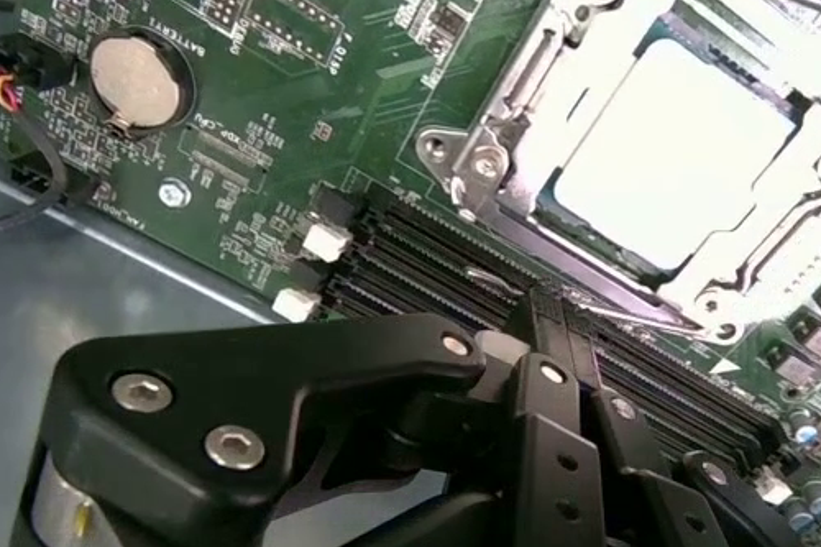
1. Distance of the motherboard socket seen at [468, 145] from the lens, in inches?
Around 6.1 inches.
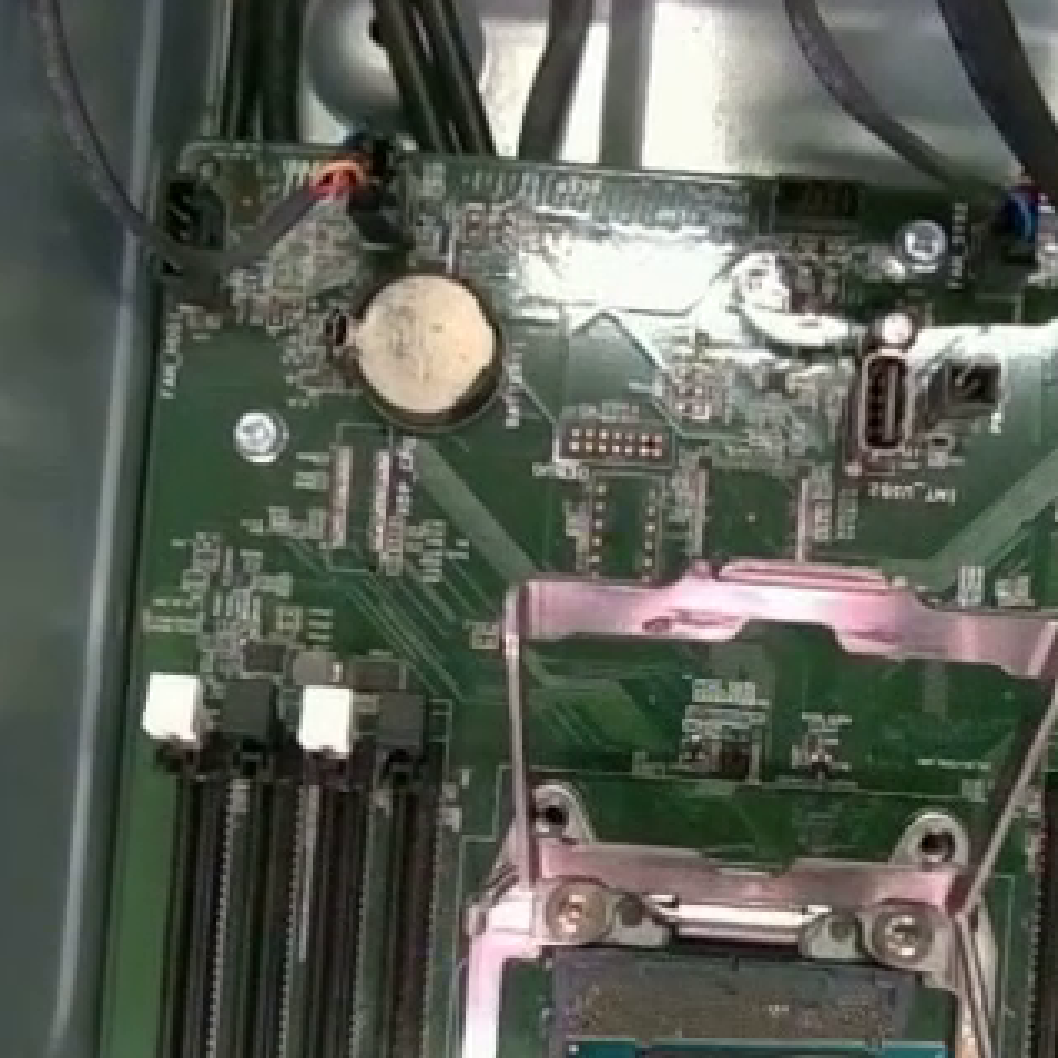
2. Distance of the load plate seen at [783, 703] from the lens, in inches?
Around 7.6 inches.
